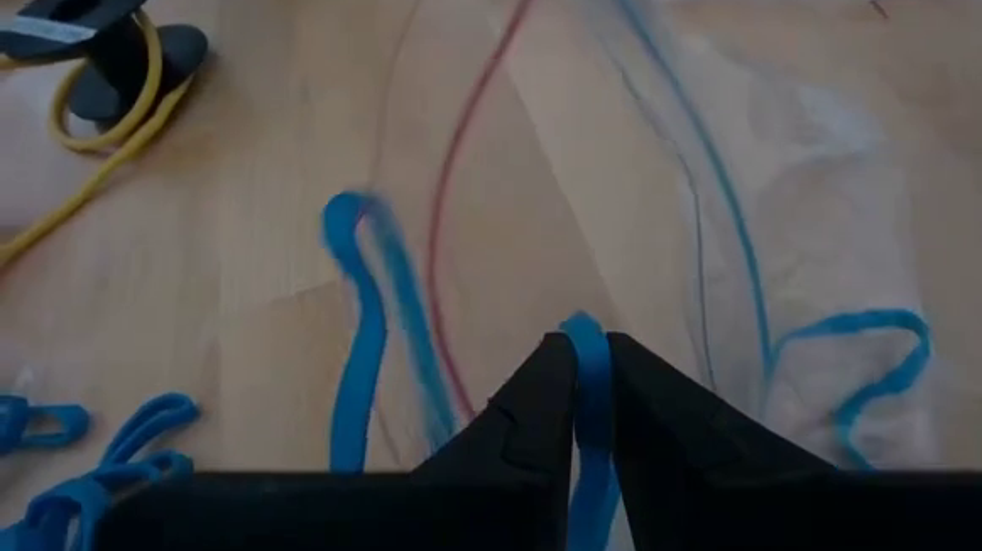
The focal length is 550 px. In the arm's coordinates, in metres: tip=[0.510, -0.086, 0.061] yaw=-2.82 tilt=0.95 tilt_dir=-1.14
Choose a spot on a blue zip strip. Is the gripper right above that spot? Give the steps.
Blue zip strip: pixel (896, 382)
Going straight down, the gripper lands at: (610, 432)
Error right in the picture ≈ 0.079 m
Error up in the picture ≈ 0.010 m
Picture right, in the arm's axes = (cos(yaw), sin(yaw)) = (cos(-2.82), sin(-2.82)) = (-0.949, -0.316)
Picture up, in the arm's axes = (-sin(yaw), cos(yaw)) = (0.316, -0.949)
Move = error right × picture right + error up × picture up = 0.079 × (-0.949, -0.316) + 0.010 × (0.316, -0.949) = (-0.072, -0.034) m
New position = tip + move = (0.510, -0.086) + (-0.072, -0.034) = (0.438, -0.120) m
Length of the move = √((-0.072)² + (-0.034)²) = 0.080 m
Lined up (within 0.02 m)? 0.080 ≥ 0.02, so no
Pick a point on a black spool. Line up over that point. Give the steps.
Black spool: pixel (95, 2)
Going straight down, the gripper lands at: (610, 432)
Error right in the picture ≈ -0.205 m
Error up in the picture ≈ 0.176 m
Picture right, in the arm's axes = (cos(yaw), sin(yaw)) = (cos(-2.82), sin(-2.82)) = (-0.949, -0.316)
Picture up, in the arm's axes = (-sin(yaw), cos(yaw)) = (0.316, -0.949)
Move = error right × picture right + error up × picture up = -0.205 × (-0.949, -0.316) + 0.176 × (0.316, -0.949) = (0.250, -0.102) m
New position = tip + move = (0.510, -0.086) + (0.250, -0.102) = (0.760, -0.188) m
Length of the move = √(0.250² + (-0.102)²) = 0.270 m
Lined up before moving (within 0.02 m)? 0.270 ≥ 0.02, so no
